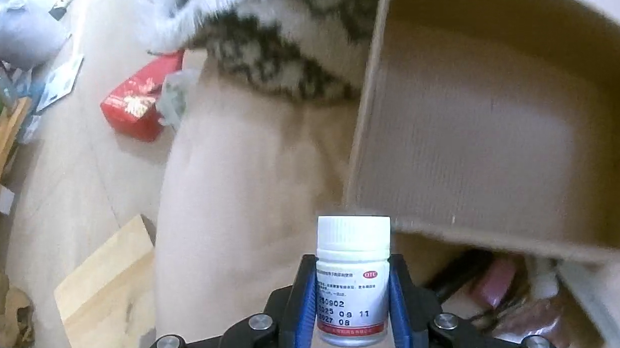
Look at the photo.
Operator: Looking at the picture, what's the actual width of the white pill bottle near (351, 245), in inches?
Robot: Probably around 1.0 in.
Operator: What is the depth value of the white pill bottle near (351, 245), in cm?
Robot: That's 10.4 cm.
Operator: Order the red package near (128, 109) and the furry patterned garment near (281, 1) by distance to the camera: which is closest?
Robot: Pretty sure it's the furry patterned garment.
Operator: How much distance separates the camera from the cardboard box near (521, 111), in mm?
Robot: About 237 mm from the camera.
